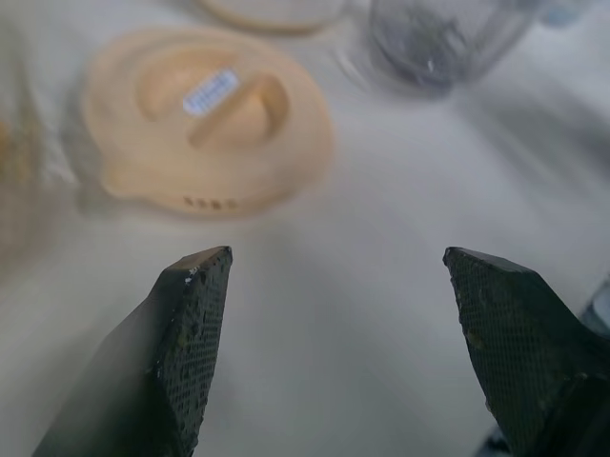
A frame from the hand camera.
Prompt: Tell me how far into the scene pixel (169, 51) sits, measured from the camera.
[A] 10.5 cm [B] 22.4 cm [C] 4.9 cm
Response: B

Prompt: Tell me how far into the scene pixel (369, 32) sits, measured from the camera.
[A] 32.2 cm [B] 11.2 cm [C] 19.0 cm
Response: A

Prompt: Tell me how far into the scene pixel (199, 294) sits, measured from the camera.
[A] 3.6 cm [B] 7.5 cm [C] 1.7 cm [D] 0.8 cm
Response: B

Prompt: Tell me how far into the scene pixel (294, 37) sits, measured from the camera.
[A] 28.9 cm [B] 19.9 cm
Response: A

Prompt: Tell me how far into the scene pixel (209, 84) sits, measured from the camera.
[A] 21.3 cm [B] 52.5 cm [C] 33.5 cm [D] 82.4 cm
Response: A

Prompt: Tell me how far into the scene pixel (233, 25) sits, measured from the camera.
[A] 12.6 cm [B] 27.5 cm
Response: B

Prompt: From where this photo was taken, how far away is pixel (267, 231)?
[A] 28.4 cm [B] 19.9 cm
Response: B

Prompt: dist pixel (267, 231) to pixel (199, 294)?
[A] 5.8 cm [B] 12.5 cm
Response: B

